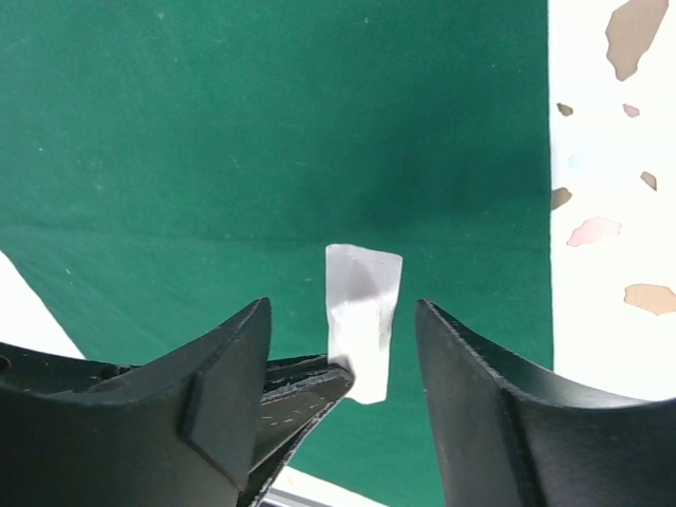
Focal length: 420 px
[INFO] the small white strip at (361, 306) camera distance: 13 centimetres
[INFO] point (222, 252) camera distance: 29 centimetres
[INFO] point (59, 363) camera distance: 13 centimetres
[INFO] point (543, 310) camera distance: 19 centimetres
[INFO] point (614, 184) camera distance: 15 centimetres
